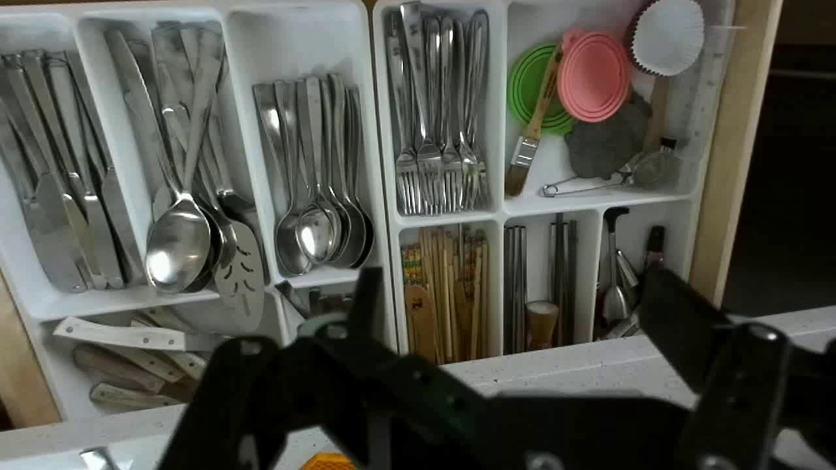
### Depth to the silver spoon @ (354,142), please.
The camera is 0.500 metres from the silver spoon @ (354,142).

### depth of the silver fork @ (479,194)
Close to 0.552 metres.

